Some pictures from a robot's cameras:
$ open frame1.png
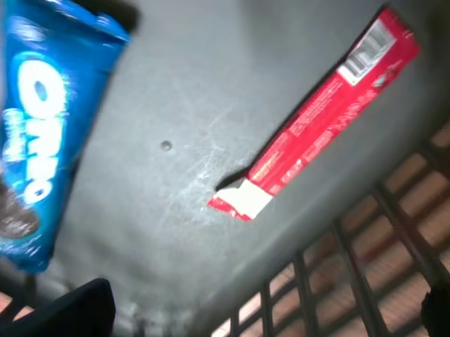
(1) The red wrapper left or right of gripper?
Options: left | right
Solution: right
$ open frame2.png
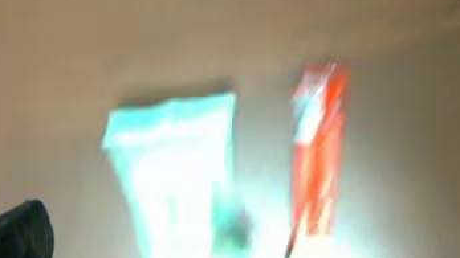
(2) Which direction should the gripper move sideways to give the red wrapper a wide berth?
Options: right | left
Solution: left
